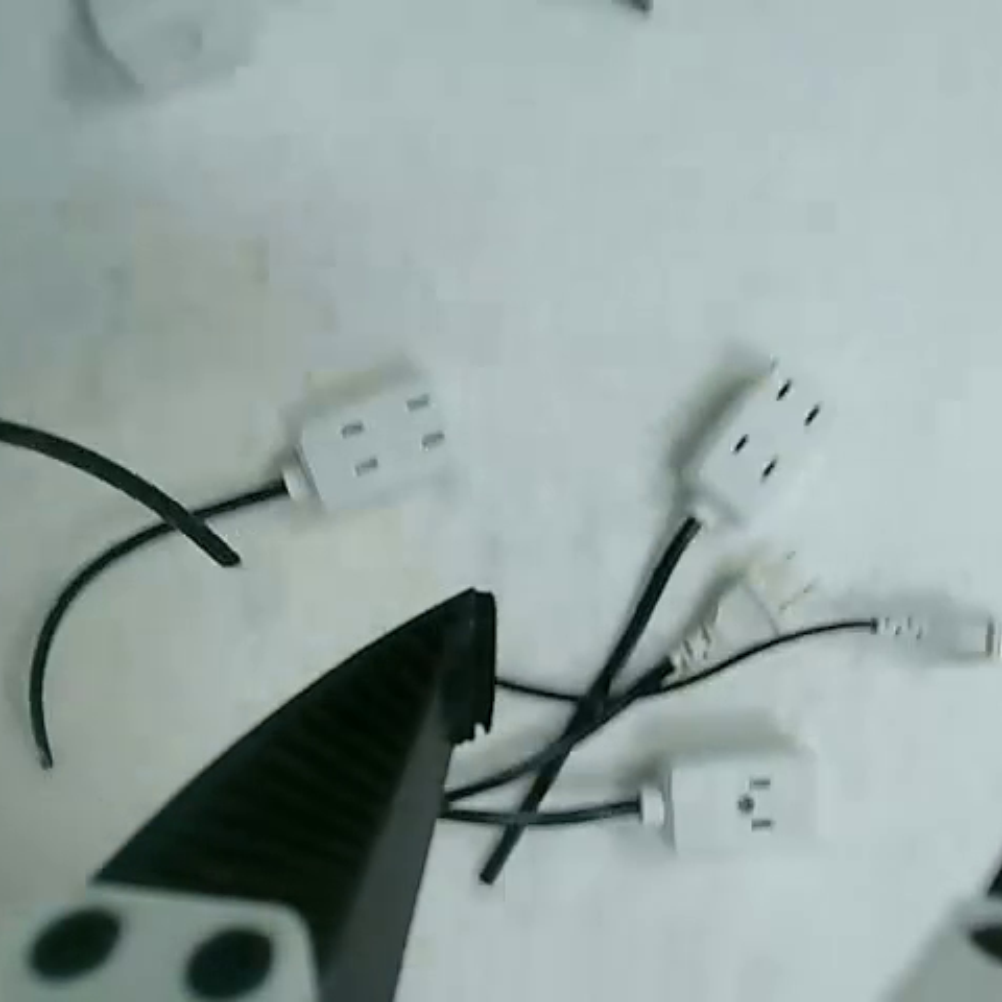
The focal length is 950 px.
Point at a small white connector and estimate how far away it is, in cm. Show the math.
Location: (752, 458)
Endpoints: (705, 520), (809, 384)
Size in the image = √((809 - 705)² + (520 - 384)²) = 171 px
Real size ≈ 5.7 cm
Depth = focal length · real size / size in the image = 950 · 5.7 / 171 = 31.7 cm
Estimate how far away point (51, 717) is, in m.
0.304
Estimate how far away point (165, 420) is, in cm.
31.2
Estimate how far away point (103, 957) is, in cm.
7.0
